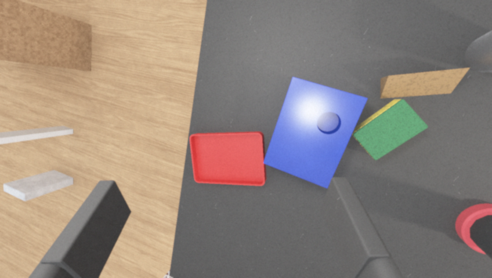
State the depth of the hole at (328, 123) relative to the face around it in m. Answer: 0.04 m
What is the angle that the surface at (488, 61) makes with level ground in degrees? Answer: 83°
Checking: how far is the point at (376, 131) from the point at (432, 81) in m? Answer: 0.12 m
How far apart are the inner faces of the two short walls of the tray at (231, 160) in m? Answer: 0.17 m
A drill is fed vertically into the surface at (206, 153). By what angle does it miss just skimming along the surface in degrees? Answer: 90°
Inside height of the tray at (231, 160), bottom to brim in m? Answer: 0.02 m
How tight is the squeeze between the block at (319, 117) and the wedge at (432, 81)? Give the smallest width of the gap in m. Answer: 0.03 m
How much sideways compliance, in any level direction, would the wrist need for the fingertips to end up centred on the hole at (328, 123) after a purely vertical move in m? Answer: 0.07 m
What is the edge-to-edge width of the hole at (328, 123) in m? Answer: 0.04 m
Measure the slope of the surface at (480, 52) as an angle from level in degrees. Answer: 83°
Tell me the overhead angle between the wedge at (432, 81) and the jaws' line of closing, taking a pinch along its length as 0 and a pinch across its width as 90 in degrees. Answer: 4°
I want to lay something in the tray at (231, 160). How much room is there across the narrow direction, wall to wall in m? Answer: 0.12 m
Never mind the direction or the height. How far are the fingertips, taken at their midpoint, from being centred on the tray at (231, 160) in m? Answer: 0.17 m
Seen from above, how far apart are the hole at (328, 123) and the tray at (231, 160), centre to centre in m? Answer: 0.24 m
